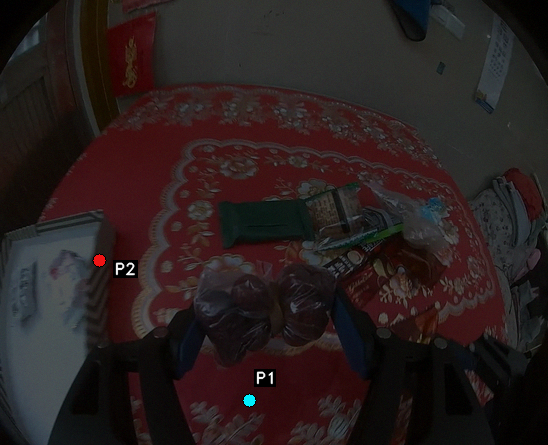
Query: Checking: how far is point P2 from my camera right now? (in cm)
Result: 14.0 cm
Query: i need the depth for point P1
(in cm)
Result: 12.7 cm
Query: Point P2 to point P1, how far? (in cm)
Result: 17.3 cm
